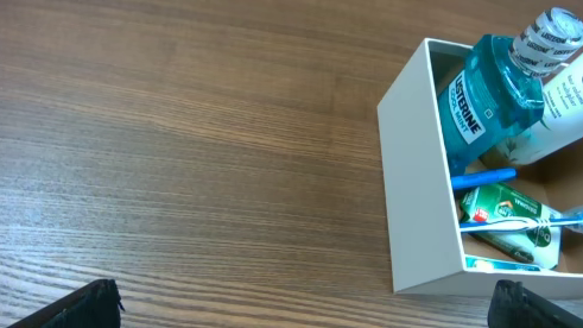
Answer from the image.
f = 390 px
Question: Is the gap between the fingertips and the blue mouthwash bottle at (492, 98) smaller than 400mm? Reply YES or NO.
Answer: YES

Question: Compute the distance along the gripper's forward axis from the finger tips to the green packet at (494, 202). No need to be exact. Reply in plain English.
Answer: 222mm.

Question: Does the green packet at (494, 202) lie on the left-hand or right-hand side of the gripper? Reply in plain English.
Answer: Right, judging by the image.

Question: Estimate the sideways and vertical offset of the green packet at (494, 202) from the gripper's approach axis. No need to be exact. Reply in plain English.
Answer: You'd move 168mm to the right and 111mm down.

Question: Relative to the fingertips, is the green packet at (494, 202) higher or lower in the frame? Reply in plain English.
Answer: The green packet at (494, 202) is higher in the frame.

